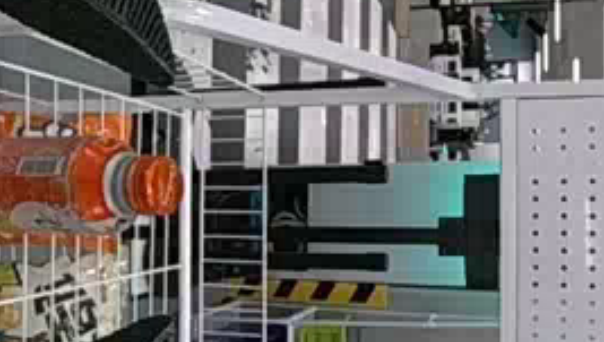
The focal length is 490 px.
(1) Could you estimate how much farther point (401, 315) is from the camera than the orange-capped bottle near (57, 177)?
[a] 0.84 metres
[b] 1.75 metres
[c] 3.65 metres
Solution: b
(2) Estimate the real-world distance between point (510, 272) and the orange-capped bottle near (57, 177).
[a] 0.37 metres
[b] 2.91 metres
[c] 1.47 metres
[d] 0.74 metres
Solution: a
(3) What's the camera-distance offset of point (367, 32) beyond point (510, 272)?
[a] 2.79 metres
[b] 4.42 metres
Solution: b
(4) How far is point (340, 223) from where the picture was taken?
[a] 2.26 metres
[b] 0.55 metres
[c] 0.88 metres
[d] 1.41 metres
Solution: a
